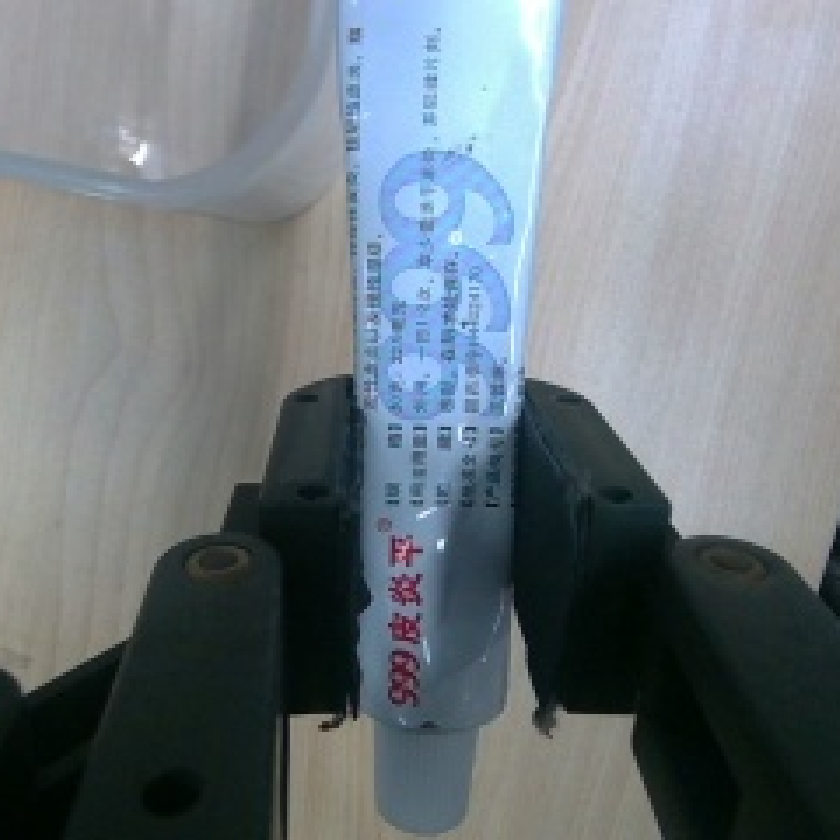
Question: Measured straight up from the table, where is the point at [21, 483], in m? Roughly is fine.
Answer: around 0.00 metres

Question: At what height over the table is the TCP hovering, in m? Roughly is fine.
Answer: around 0.14 metres

